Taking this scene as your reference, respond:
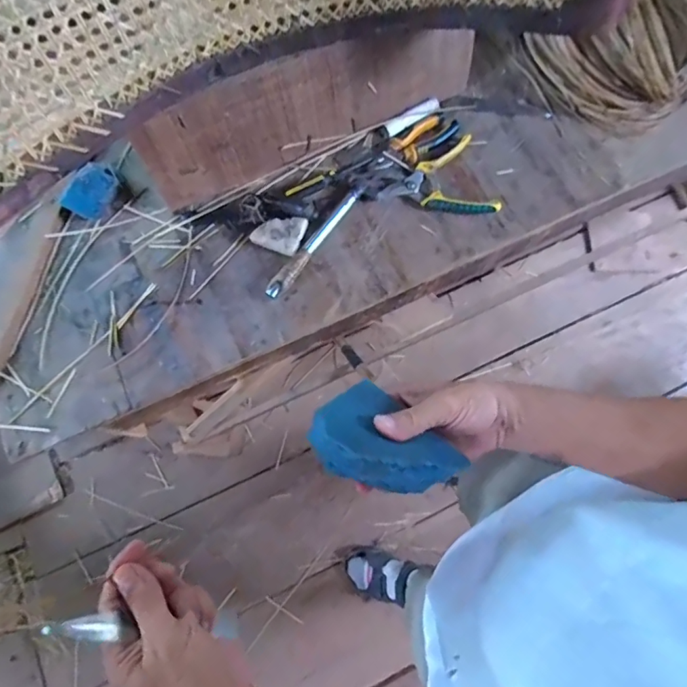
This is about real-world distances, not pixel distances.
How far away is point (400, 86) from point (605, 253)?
3.190 feet

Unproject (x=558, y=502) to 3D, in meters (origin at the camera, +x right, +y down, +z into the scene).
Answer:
(0.198, 0.147, 0.432)

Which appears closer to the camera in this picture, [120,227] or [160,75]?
[160,75]

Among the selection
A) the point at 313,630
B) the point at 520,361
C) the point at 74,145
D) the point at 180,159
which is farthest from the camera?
the point at 520,361

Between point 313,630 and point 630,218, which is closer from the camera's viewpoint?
point 313,630

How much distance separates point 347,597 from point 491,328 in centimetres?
82.5

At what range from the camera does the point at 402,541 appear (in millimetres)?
1240

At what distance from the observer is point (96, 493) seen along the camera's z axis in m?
1.279

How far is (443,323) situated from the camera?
3.813ft

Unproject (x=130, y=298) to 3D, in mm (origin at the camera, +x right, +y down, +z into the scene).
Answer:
(-307, -65, 675)

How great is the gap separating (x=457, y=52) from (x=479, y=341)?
824 mm

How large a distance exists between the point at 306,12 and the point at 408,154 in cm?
23.8

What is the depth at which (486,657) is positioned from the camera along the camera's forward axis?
0.341 meters

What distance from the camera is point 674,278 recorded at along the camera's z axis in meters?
1.403

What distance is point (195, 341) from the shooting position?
65.4cm

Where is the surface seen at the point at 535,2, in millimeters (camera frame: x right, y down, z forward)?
(212, -378, 518)

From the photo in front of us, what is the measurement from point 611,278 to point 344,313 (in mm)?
1075

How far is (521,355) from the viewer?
4.640ft

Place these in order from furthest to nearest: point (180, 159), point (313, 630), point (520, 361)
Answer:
point (520, 361), point (313, 630), point (180, 159)

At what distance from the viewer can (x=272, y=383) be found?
1.299 meters

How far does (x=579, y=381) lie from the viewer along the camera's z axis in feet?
4.334

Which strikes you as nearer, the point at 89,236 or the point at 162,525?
the point at 89,236

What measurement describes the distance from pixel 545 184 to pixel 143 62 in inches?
22.71
